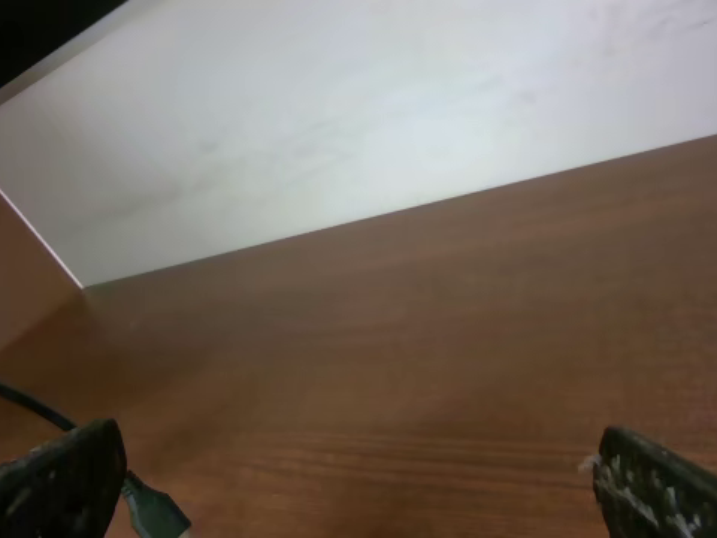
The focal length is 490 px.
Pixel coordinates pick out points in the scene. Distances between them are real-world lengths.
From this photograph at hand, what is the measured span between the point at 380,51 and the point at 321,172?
18.6 cm

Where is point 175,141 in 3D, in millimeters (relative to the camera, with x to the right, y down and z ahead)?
(-280, -196, 745)

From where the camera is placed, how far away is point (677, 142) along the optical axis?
51.8 centimetres

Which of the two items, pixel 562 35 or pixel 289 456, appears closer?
pixel 289 456

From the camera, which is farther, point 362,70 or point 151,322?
point 151,322

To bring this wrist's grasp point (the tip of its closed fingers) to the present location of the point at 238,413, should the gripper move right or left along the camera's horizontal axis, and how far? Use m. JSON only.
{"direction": "left", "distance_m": 0.109}

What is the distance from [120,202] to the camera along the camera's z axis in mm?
864

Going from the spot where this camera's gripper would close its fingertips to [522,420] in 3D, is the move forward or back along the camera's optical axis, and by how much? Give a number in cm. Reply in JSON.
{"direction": "forward", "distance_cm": 20.9}

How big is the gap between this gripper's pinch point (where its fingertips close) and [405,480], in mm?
232

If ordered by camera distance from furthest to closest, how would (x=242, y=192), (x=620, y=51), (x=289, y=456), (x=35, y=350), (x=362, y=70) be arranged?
(x=35, y=350), (x=242, y=192), (x=362, y=70), (x=620, y=51), (x=289, y=456)

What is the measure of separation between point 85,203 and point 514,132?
76.1 centimetres

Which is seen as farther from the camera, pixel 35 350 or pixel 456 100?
pixel 35 350

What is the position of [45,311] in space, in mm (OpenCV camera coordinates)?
(-632, 86, 982)

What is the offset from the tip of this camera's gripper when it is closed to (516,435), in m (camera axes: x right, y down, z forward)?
(0.096, 0.068, 0.202)

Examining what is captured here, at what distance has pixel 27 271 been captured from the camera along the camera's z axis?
96.4 centimetres

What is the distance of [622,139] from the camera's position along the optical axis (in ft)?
1.753

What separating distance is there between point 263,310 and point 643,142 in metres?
0.475

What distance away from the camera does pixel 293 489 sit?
335 millimetres

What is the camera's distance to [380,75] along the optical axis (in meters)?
0.586

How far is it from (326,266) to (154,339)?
25.4cm

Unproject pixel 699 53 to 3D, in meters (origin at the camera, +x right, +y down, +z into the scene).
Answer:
(0.336, -0.212, 0.467)

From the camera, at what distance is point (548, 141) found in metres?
0.562

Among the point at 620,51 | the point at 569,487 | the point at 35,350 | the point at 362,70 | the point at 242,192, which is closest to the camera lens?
the point at 569,487

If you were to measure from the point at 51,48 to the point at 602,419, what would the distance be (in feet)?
3.101

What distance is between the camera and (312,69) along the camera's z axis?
61.0cm

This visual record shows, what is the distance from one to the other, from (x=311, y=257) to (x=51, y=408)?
37.3 cm

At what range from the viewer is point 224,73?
0.654 meters
